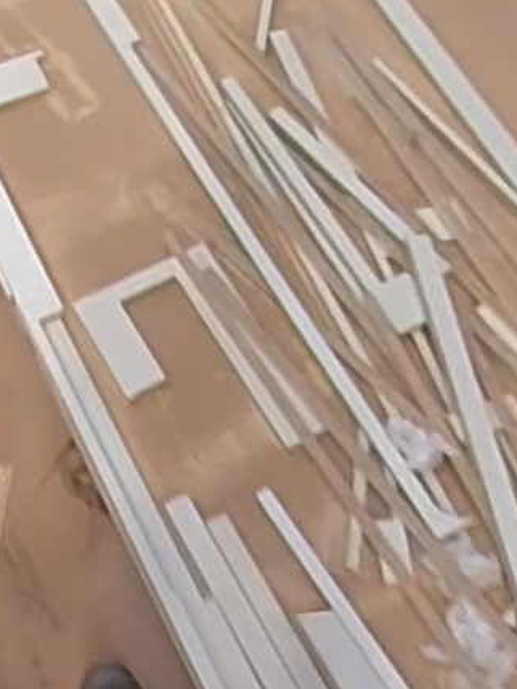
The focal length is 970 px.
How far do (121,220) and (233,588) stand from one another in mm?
630

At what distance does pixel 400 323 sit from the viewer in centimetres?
155.0

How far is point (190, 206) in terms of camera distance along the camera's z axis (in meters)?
1.63

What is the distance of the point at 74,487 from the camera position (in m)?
1.48

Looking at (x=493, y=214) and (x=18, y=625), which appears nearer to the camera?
(x=18, y=625)

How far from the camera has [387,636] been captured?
134.2 cm

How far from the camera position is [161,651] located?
56.22 inches

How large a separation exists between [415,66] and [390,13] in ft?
0.47

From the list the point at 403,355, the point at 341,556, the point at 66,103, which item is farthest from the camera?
the point at 66,103

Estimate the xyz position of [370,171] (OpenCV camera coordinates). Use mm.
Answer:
(186, -292, 1684)

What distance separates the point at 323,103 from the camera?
5.702ft

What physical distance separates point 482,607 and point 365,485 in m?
0.23

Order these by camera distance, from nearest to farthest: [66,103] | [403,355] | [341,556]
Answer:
[341,556], [403,355], [66,103]

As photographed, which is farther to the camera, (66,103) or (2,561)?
(66,103)

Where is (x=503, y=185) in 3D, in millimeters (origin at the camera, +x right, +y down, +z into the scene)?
(405, -264, 1686)

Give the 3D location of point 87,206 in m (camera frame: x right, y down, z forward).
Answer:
(-0.284, -0.229, 1.597)

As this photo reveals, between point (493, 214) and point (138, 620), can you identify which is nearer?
point (138, 620)

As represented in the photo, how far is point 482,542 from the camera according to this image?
1396 mm

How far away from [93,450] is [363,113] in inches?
30.31

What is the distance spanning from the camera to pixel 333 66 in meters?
1.78

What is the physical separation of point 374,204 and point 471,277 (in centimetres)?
19.9

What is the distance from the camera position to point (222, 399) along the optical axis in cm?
148.9

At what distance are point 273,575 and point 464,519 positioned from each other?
0.29m
